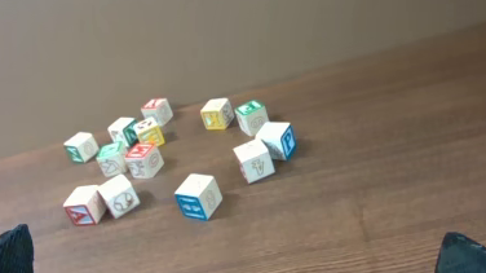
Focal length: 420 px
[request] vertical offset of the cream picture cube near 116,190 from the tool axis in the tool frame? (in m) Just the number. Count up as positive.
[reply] -0.197
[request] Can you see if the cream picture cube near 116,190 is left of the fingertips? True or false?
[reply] true
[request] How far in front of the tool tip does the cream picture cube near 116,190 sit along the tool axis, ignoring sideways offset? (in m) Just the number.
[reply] 0.284
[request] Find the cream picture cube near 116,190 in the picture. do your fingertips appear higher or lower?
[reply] lower
